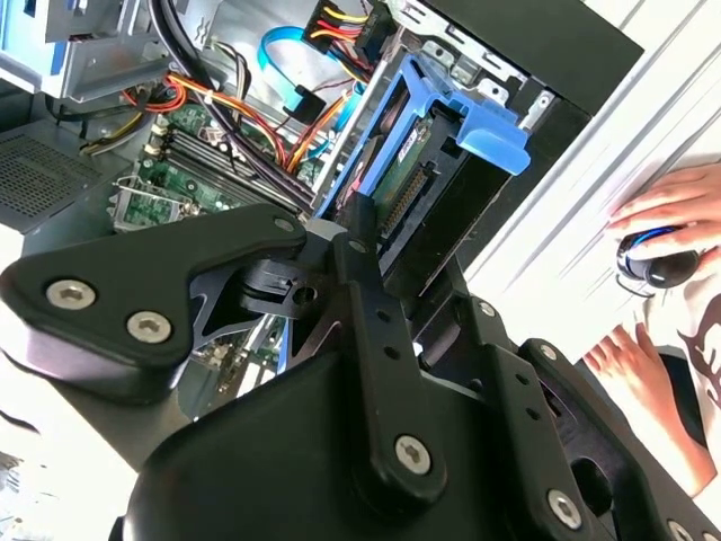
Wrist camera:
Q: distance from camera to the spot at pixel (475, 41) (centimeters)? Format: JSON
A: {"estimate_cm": 21.5}
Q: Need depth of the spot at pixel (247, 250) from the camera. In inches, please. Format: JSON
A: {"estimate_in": 3.8}
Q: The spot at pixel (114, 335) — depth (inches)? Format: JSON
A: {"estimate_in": 2.5}
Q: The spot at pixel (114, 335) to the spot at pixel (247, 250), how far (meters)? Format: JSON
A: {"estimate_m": 0.037}
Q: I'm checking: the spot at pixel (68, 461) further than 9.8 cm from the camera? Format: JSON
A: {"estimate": false}
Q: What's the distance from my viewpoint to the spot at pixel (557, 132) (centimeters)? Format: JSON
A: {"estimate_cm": 23.0}
